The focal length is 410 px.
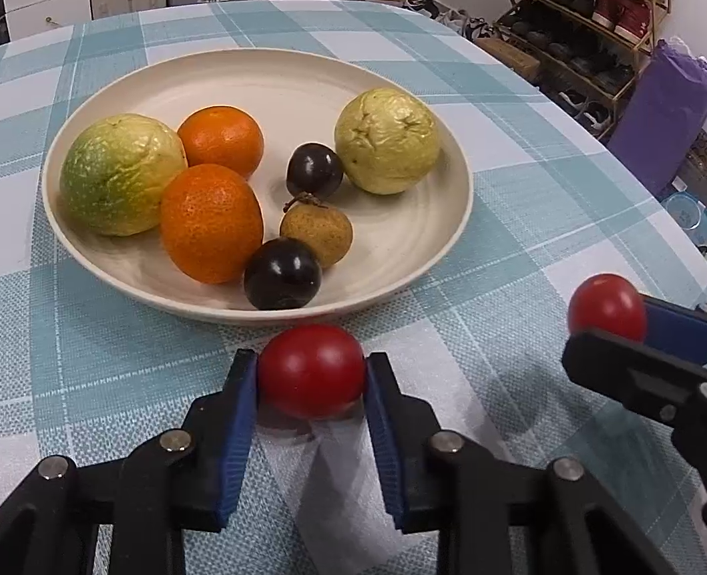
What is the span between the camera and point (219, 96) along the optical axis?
0.714 ft

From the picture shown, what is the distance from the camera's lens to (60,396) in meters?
0.11

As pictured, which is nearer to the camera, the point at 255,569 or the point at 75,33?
the point at 255,569

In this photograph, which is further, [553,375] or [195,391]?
[553,375]

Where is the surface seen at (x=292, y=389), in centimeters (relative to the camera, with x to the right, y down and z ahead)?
(-1.6, 2.8, 10.8)

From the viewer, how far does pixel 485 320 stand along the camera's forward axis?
0.17 meters

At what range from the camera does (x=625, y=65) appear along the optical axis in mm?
1202

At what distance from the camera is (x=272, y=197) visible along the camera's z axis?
178 millimetres

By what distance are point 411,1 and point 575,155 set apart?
2441 mm

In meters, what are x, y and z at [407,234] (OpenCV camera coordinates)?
(0.024, -0.023, 0.177)

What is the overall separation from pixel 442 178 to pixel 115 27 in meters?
0.36

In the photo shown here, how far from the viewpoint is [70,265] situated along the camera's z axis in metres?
0.14

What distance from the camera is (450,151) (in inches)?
7.53

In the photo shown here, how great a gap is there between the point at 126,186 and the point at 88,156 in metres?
0.02

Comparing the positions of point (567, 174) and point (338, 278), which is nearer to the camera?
point (338, 278)

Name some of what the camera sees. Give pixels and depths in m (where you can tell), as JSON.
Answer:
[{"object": "plate", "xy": [428, 238]}, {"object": "tomato", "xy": [311, 379], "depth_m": 0.108}]

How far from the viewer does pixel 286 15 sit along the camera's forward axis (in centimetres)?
35.3

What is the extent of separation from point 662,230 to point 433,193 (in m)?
0.21
